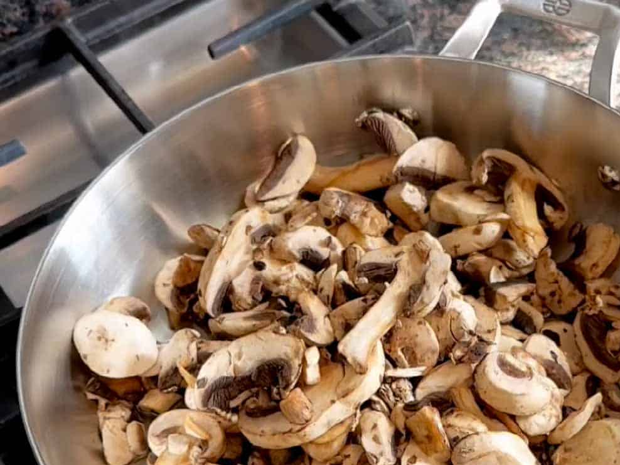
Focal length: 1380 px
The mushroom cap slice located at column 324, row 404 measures 6 cm across.
